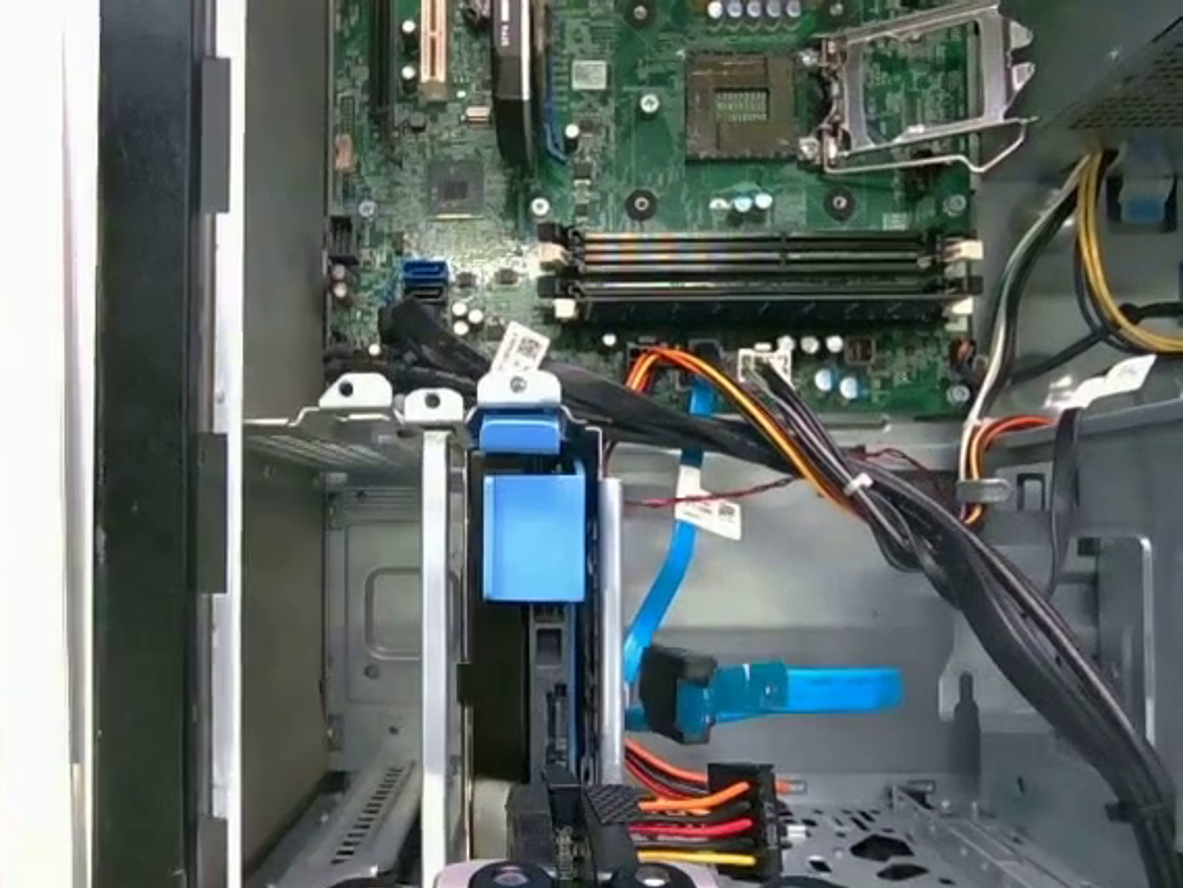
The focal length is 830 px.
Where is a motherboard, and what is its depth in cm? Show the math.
Location: (604, 175)
Edge pixels: (331, 208), (972, 208)
Span in pixels = 972 - 331 = 641 px
Actual span ~ 24.6 cm
Distance from the camera = focal length * actual span / span in pixels = 830 * 24.6 / 641 = 31.9 cm
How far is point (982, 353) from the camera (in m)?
0.32
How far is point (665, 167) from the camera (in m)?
0.32
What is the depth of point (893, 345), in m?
0.31
